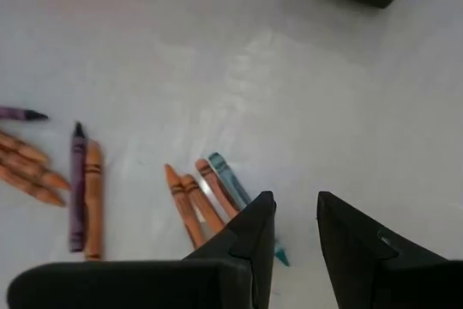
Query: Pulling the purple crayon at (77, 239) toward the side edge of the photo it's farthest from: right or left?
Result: right
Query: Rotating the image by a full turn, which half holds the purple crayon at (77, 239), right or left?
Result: left
